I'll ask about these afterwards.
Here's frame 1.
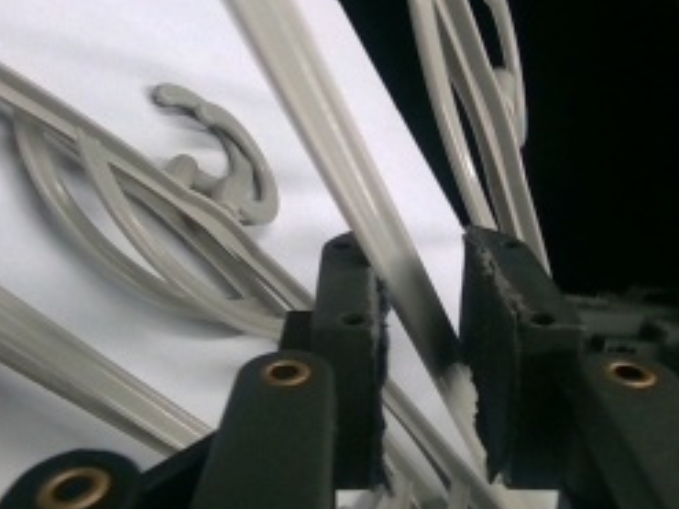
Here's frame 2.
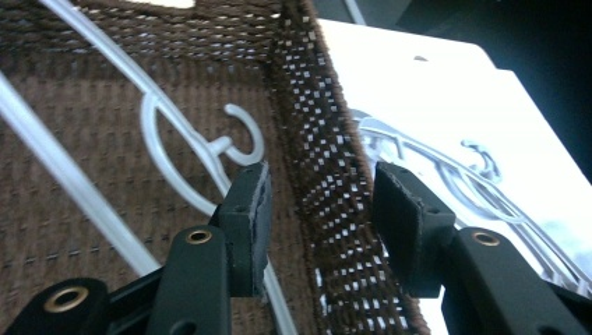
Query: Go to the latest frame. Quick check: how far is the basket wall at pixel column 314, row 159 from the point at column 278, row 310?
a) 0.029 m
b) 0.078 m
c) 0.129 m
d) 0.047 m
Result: c) 0.129 m
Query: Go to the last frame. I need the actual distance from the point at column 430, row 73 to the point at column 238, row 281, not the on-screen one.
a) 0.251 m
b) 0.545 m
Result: b) 0.545 m
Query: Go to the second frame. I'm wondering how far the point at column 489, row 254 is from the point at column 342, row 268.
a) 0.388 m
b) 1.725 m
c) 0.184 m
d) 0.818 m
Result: c) 0.184 m
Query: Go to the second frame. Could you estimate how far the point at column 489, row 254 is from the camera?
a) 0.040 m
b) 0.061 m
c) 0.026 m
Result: b) 0.061 m
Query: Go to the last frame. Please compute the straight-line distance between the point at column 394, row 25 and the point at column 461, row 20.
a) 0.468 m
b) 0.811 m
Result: a) 0.468 m
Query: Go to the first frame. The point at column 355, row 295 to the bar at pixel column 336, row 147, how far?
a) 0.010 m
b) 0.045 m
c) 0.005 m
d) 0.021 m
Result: d) 0.021 m
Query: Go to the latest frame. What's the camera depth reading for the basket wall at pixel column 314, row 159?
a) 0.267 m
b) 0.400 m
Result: a) 0.267 m
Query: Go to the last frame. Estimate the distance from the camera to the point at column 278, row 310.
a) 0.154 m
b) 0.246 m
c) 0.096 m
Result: b) 0.246 m
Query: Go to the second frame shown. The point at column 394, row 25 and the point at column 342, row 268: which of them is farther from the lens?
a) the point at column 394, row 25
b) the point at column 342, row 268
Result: a) the point at column 394, row 25
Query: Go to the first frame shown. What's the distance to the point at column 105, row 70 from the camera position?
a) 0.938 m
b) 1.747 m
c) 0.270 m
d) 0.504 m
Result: c) 0.270 m
